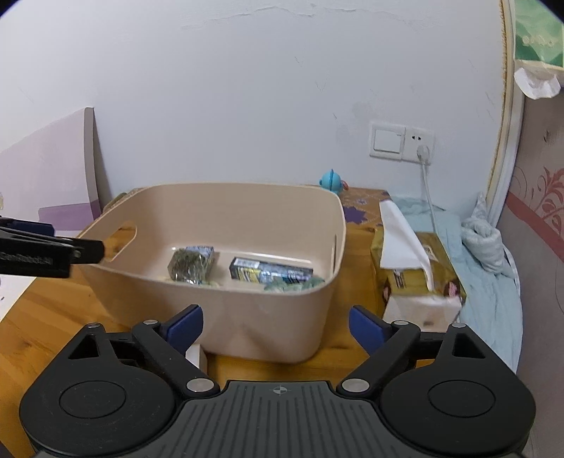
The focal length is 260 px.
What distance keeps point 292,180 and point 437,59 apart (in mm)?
505

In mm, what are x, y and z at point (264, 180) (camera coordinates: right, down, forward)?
(-41, -173, 664)

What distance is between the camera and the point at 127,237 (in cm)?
47.0

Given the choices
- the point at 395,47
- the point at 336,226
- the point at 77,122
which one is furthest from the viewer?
the point at 77,122

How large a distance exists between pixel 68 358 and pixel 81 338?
0.012 meters

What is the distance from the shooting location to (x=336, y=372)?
24.5cm

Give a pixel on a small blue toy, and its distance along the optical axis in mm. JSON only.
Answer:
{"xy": [331, 180], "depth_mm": 540}

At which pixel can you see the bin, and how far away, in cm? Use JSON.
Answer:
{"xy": [219, 292], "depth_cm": 18.2}

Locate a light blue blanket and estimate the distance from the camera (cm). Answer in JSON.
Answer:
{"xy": [486, 282], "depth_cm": 42.5}

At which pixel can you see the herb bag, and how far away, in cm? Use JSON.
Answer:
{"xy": [189, 266], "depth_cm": 32.0}

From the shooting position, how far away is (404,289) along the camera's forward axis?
0.830 ft

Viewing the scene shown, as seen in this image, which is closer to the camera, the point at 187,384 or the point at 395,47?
the point at 187,384

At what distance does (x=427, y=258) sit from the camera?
10.80 inches

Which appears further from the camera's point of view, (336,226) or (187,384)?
(336,226)

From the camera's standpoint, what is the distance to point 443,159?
56.8cm

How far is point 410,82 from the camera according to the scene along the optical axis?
0.476 m

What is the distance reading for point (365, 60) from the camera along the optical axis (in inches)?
18.32

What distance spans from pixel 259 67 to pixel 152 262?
481mm

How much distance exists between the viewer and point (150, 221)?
1.253ft

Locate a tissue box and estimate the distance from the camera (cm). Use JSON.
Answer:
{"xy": [416, 271], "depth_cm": 26.7}

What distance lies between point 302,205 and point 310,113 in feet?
1.097

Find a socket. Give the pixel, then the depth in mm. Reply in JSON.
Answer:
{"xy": [416, 142], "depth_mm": 554}

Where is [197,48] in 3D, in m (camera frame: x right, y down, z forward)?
(-0.201, -0.481, 0.474)
